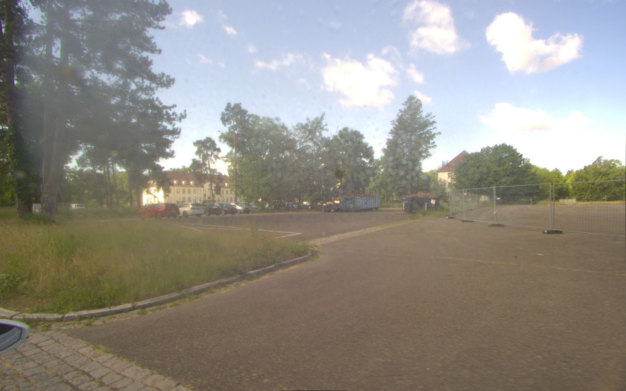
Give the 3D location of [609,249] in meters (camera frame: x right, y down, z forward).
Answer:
(8.55, 1.33, 9.24)

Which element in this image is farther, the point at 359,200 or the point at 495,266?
the point at 359,200

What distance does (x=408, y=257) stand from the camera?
836 cm

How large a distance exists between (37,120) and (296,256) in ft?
78.6

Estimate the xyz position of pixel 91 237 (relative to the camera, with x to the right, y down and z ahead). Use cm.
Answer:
(-579, 91, 836)

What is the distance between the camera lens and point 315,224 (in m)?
18.8

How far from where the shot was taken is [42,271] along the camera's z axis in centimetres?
598

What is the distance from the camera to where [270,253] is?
804 centimetres

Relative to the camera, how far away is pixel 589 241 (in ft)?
35.2

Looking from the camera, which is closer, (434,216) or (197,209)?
(434,216)

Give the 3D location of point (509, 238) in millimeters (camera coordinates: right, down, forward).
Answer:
(7352, 1330, 12006)

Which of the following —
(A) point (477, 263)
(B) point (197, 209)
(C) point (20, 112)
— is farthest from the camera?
(B) point (197, 209)

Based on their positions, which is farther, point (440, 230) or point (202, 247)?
point (440, 230)

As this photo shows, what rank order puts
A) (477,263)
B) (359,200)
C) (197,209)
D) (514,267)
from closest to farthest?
(514,267) < (477,263) < (197,209) < (359,200)

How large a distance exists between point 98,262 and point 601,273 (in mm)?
10206

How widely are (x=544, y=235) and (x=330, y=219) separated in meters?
13.1

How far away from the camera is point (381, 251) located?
9.46 meters

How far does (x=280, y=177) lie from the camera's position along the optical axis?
3499 centimetres

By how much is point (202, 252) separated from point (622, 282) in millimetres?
8146

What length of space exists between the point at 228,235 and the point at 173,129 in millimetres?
17003

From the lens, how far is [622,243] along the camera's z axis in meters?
10.1

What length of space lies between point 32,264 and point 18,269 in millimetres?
235

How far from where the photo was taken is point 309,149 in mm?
33988
